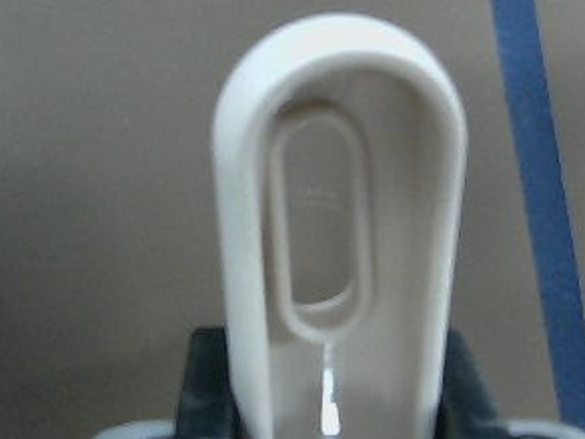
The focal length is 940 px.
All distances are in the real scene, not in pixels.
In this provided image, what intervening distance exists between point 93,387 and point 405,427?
0.10 metres

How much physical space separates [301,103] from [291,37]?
10 millimetres

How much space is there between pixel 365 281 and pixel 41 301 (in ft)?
0.33

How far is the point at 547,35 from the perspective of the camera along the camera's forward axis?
0.694ft

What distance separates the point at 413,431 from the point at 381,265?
0.03 meters

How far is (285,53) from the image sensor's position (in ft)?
0.39

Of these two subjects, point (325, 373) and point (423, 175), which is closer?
point (423, 175)

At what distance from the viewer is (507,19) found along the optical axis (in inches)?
8.26

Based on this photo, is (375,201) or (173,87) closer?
(375,201)

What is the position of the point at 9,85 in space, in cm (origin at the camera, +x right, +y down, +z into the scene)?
(-6.3, -3.0, 20.4)

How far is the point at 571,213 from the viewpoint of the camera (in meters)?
0.22

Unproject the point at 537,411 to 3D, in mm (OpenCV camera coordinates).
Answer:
(59, 46, 231)

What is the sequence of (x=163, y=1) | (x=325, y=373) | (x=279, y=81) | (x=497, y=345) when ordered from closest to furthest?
(x=279, y=81)
(x=325, y=373)
(x=163, y=1)
(x=497, y=345)

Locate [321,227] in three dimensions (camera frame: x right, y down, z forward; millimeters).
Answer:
(7, 2, 214)

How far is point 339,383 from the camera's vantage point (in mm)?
152

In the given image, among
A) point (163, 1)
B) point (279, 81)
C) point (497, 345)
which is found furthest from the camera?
point (497, 345)

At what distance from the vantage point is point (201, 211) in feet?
0.70

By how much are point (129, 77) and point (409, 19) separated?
64 millimetres

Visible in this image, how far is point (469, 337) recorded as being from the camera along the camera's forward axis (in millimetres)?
225

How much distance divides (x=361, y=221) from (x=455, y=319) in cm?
9.2

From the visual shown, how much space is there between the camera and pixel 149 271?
21.6 cm

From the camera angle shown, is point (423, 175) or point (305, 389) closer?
point (423, 175)

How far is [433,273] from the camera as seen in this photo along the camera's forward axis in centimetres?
13.5
